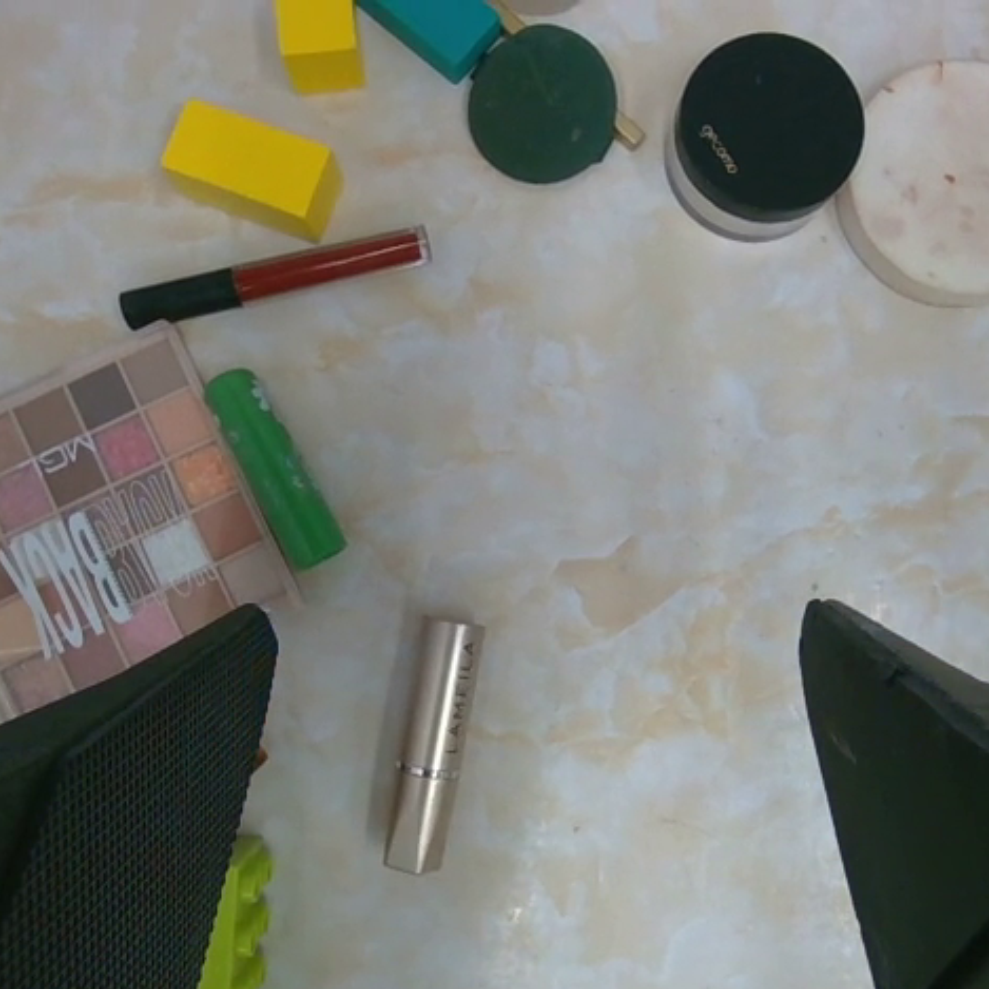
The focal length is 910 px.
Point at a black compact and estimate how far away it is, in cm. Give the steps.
Position in the image: (766, 136)
Edge pixels: (682, 97), (846, 179)
Size in pixels = sqrt((846 - 682)^2 + (179 - 97)^2) = 183 px
Actual size ≈ 6.0 cm
Depth = focal length * actual size / size in pixels = 910 * 6.0 / 183 = 29.8 cm
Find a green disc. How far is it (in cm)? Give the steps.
Position in the image: (543, 104)
Edge pixels: (469, 104), (616, 104)
Size in pixels = 616 - 469 = 147 px
Actual size ≈ 5.1 cm
Depth = focal length * actual size / size in pixels = 910 * 5.1 / 147 = 31.6 cm
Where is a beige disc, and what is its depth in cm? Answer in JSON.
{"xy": [964, 199], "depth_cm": 31.5}
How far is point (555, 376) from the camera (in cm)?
31.6
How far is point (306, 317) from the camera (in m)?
0.31
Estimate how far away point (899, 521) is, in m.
0.32
